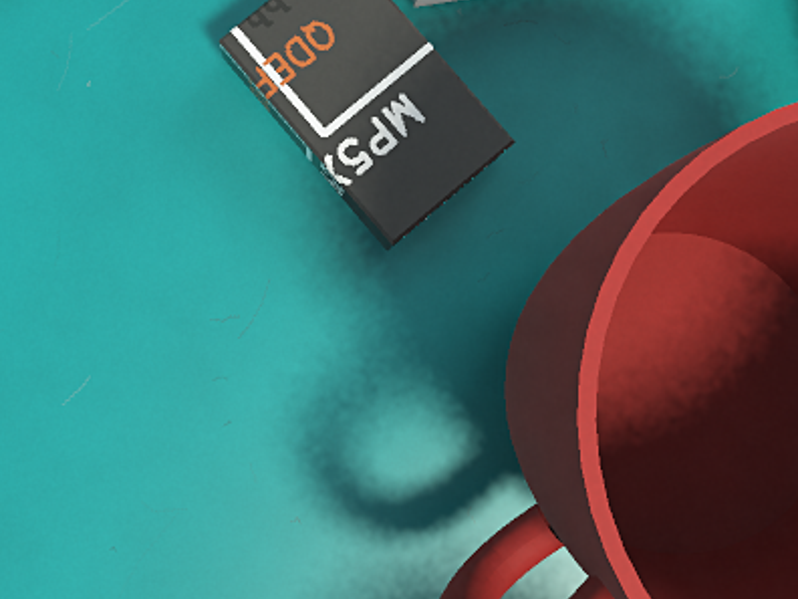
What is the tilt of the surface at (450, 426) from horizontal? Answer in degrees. around 0°
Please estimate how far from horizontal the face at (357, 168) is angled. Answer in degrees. around 0°
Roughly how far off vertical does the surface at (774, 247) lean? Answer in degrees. around 10°
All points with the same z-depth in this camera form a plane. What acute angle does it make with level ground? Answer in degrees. around 6°
